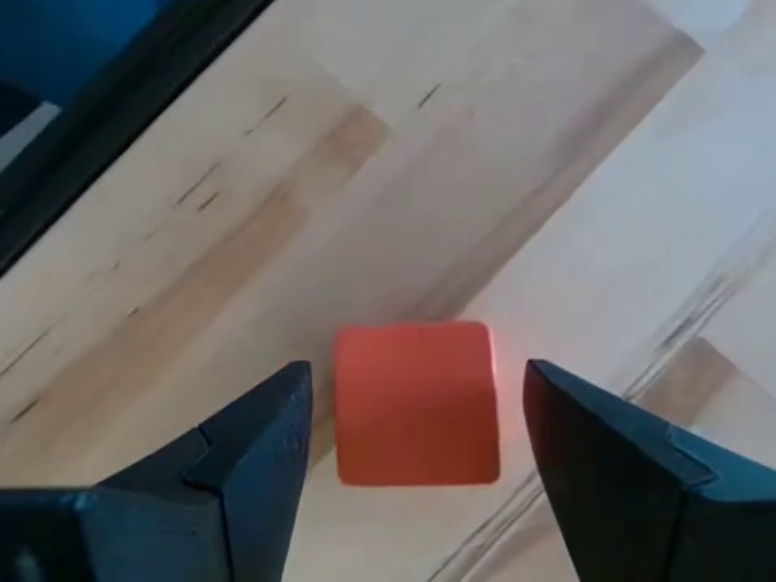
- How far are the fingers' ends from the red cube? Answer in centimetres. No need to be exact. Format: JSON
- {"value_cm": 1}
